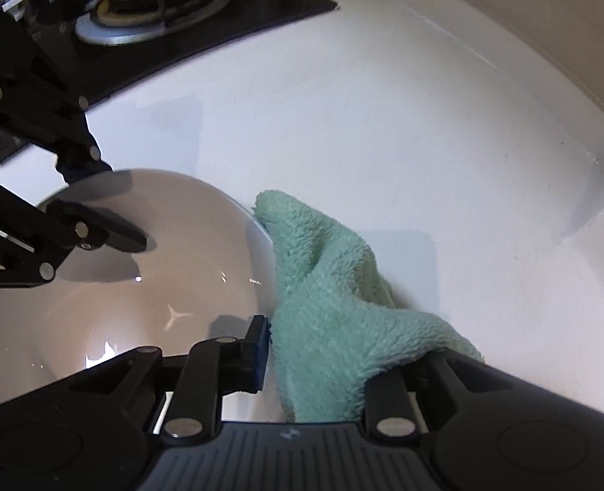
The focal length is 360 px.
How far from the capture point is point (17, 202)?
107 millimetres

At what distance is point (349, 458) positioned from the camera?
0.170 ft

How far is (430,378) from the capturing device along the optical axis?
0.08 metres

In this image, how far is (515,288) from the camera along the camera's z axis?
9.16 inches

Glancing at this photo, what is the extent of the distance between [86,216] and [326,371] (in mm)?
125

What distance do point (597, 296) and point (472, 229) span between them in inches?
5.50

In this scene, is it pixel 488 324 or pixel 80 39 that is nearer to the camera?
pixel 488 324

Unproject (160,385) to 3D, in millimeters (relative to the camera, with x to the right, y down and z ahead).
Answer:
(-34, 34, 78)

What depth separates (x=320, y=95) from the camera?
296 millimetres

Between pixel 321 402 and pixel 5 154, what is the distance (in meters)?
0.35

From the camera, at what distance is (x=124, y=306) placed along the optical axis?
0.553 ft

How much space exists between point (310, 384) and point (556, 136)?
0.38 metres

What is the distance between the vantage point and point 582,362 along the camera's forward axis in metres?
0.21

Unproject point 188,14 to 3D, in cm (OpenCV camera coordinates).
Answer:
(-12.4, -25.3, 32.6)

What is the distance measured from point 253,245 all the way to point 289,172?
0.404 feet

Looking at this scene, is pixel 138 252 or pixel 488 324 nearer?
pixel 138 252

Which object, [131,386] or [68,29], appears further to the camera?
[68,29]

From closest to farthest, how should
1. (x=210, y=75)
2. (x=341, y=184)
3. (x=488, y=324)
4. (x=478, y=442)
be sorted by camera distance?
(x=478, y=442)
(x=488, y=324)
(x=341, y=184)
(x=210, y=75)

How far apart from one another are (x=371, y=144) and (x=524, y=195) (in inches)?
5.56

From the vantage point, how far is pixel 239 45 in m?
0.32

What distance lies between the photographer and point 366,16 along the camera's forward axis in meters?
0.36

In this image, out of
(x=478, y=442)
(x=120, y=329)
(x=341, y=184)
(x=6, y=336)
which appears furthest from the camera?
(x=341, y=184)

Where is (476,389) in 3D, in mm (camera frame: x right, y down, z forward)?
(39, 32, 70)
